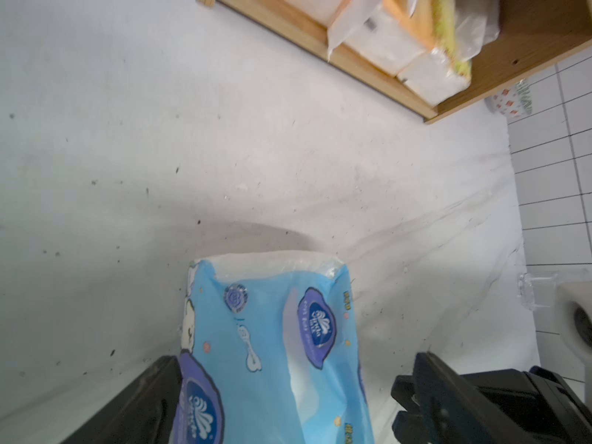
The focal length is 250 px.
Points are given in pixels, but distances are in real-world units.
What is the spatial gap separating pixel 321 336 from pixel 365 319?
10.9 centimetres

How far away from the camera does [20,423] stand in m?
0.097

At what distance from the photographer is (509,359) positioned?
427mm

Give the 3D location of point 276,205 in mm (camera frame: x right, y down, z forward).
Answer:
(-15, -12, 186)

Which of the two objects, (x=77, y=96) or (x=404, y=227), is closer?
(x=77, y=96)

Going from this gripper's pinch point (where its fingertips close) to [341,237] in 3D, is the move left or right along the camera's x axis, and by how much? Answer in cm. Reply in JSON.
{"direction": "right", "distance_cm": 4.4}

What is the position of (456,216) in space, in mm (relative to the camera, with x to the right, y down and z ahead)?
(233, -8, 374)

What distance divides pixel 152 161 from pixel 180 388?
109 millimetres

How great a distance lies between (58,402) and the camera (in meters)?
0.105

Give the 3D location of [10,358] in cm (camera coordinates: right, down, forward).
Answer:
(-11.8, 5.3, 9.8)

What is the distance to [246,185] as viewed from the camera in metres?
0.173

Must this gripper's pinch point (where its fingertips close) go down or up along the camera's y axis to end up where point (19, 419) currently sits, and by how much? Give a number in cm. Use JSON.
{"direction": "down", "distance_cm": 2.5}

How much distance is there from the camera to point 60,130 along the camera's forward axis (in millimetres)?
117

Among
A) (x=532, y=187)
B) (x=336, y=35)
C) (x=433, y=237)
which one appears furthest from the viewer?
(x=532, y=187)

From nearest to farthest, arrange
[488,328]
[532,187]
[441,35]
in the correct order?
[441,35]
[488,328]
[532,187]

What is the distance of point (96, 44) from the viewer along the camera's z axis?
0.130 m

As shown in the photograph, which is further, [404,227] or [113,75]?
[404,227]

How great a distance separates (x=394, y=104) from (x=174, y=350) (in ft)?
1.070

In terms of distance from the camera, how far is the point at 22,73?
0.111 meters

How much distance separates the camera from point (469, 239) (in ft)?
1.288

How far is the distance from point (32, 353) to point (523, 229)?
0.860m

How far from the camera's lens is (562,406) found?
0.501ft

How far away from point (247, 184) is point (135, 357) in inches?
4.45

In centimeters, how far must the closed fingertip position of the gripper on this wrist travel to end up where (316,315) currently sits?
4.5

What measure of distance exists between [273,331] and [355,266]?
126 mm

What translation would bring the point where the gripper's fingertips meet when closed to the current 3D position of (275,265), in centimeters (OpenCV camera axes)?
(-0.8, -2.8, 4.0)

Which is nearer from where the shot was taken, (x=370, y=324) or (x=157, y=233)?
(x=157, y=233)
